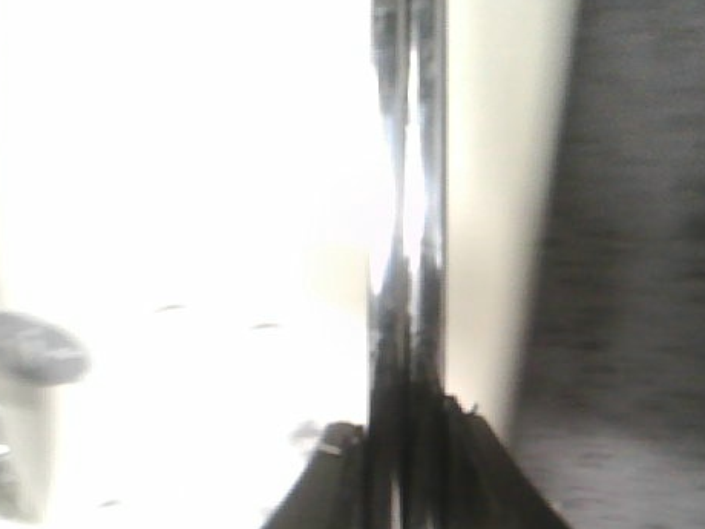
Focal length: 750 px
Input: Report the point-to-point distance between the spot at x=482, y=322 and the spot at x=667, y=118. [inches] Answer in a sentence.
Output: It's about 2.1 inches.
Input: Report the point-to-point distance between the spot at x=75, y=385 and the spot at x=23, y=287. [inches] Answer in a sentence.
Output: It's about 1.0 inches.
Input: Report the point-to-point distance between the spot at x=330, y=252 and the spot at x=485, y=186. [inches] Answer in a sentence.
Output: It's about 1.4 inches.
